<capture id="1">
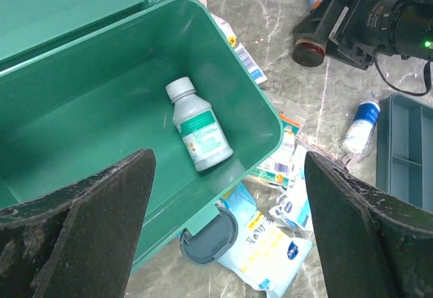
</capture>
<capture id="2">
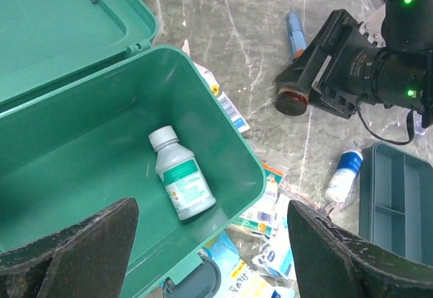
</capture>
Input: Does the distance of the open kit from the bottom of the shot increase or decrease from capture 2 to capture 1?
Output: Increase
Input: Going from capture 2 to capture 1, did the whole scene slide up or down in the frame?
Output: Up
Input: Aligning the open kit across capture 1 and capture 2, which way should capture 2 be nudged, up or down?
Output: Up
